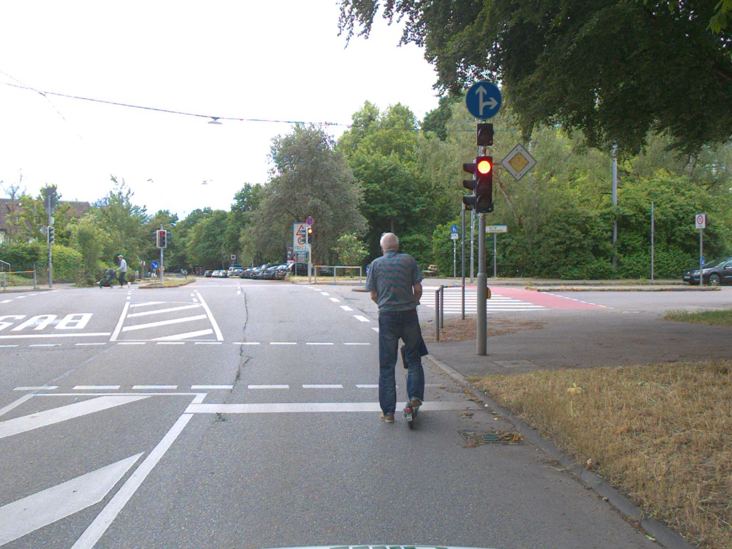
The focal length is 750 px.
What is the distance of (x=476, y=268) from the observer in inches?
1750

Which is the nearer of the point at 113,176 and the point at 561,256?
the point at 561,256

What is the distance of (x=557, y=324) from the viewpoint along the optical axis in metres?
17.4

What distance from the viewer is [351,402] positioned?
8501 mm

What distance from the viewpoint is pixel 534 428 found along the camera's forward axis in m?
6.98

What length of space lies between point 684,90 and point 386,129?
64.4 metres

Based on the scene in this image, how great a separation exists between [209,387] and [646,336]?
28.8 feet

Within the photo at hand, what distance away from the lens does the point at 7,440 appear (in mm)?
6362

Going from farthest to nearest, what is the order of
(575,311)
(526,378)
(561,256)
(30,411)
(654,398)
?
(561,256)
(575,311)
(526,378)
(30,411)
(654,398)

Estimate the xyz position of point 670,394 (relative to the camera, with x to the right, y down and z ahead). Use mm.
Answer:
(2839, 1065, 7057)

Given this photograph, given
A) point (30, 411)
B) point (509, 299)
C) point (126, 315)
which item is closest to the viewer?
point (30, 411)

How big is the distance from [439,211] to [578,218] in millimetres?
23700

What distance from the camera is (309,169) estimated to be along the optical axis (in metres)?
50.9

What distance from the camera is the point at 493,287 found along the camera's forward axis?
34.3 m

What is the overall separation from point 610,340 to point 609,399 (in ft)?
23.5

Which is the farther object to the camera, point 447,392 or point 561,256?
point 561,256

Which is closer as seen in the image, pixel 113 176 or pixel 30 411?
pixel 30 411

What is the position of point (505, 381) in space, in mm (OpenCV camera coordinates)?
(1667, 1217, 9012)

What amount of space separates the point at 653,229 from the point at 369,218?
79.8 feet

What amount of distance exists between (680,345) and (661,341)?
547mm

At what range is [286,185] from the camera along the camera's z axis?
52.5 metres

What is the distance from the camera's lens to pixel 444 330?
1656cm

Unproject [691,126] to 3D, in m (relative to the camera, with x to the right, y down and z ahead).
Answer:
(7.70, -3.33, 17.85)
